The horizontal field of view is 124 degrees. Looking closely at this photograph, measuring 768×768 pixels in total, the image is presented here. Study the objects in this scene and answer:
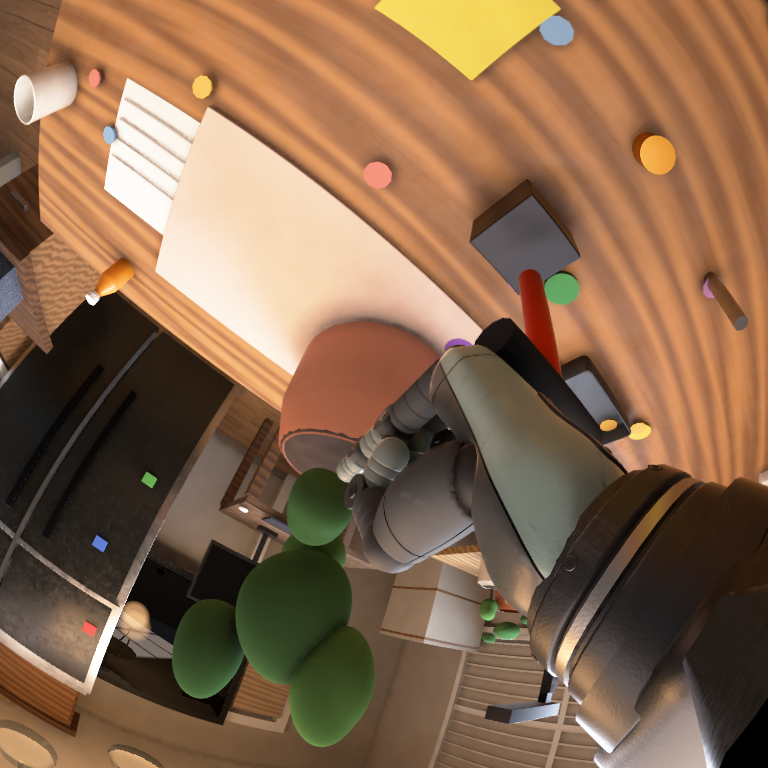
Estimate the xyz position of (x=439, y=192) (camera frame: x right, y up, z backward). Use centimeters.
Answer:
(6.0, 20.7, -34.1)

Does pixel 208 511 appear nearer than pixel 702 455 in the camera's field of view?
No

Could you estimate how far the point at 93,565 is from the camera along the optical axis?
3.847 ft

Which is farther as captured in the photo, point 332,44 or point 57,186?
point 57,186

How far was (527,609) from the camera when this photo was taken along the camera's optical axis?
0.066 meters

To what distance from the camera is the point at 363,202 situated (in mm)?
372

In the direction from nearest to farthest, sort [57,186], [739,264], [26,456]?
[739,264]
[57,186]
[26,456]

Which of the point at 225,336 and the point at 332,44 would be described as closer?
the point at 332,44

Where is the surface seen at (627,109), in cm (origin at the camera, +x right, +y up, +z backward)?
(23.1, 26.0, -20.6)

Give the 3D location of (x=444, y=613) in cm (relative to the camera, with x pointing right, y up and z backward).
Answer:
(46.3, -175.8, -229.3)

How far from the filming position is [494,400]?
0.101 meters

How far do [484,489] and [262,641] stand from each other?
0.346 meters

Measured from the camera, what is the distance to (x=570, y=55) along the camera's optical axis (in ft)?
0.619

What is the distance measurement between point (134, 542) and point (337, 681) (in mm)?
1723

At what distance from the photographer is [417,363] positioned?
1.507 ft

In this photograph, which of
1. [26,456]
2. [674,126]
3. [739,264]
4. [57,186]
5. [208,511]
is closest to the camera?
[674,126]

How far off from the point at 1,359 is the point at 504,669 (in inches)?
165.65

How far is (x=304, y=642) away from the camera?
30.1 cm

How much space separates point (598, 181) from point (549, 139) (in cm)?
6.7

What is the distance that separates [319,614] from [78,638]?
184.6 cm

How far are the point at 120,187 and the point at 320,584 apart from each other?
0.666 meters

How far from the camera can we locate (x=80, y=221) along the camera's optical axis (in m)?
0.483

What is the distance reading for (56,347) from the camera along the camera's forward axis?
1.402 meters
